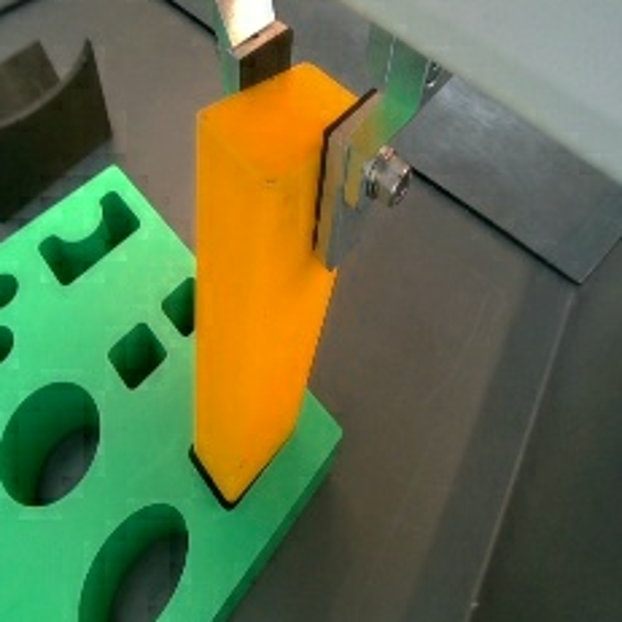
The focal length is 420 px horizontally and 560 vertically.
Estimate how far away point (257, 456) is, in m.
0.208
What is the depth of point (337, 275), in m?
0.349
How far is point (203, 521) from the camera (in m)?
0.212
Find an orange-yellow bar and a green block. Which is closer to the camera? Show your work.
Orange-yellow bar: pixel (265, 294), depth: about 13.6 cm
Green block: pixel (82, 319), depth: about 26.0 cm
Depths: 13.6 < 26.0
Closer to the camera: orange-yellow bar
